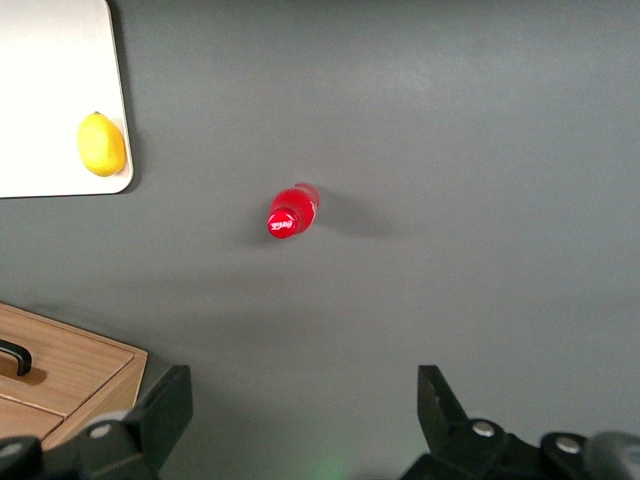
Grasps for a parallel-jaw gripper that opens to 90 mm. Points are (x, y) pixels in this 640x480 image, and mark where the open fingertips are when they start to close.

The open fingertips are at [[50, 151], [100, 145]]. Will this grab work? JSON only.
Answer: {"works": false, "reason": "finger_hits_object"}

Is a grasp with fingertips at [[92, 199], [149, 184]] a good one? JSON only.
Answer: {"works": false, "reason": "misses"}

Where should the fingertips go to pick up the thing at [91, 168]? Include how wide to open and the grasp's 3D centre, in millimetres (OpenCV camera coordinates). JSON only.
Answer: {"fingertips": [[78, 157], [138, 144]], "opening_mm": 89, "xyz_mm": [-300, -124, 530]}

